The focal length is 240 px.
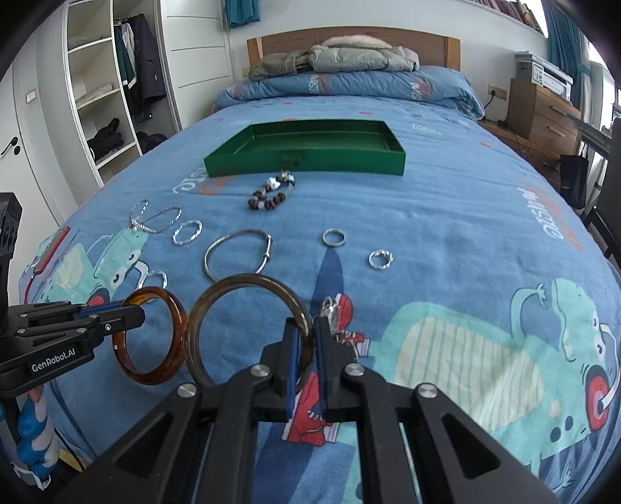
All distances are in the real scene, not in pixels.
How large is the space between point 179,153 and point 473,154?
2.371 feet

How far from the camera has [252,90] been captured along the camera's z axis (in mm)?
1115

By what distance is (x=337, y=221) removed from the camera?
232 millimetres

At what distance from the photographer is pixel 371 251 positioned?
0.20 meters

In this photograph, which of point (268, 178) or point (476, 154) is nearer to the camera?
point (268, 178)

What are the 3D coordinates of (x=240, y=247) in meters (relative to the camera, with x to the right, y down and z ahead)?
(-0.064, -0.013, 0.224)

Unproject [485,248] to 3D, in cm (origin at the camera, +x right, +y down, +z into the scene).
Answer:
(18.1, -1.2, 19.2)

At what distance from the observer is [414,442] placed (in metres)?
0.05

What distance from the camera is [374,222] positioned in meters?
0.23

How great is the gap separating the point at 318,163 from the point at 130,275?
0.28 metres

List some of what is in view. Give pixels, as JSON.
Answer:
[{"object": "darker brown bangle", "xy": [241, 281]}]

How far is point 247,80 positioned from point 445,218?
1.48m

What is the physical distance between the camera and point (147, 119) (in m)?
1.15

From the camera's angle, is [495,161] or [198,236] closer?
[198,236]

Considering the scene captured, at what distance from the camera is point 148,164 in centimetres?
53.0

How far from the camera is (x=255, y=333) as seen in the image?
0.16 metres

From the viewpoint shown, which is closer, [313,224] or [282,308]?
[282,308]

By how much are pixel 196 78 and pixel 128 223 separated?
63.36 inches
